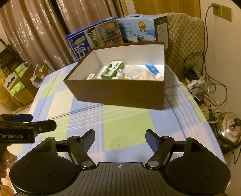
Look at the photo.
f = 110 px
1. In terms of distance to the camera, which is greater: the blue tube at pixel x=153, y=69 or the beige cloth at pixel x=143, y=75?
The blue tube.
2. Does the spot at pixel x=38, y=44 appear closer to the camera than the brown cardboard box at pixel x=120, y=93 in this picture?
No.
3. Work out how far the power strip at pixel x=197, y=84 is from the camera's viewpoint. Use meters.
0.57 m.
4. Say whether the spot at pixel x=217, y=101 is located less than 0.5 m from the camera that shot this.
No.
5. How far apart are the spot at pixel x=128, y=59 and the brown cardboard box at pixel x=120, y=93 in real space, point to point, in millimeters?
249 mm.
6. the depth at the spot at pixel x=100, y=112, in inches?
15 in.
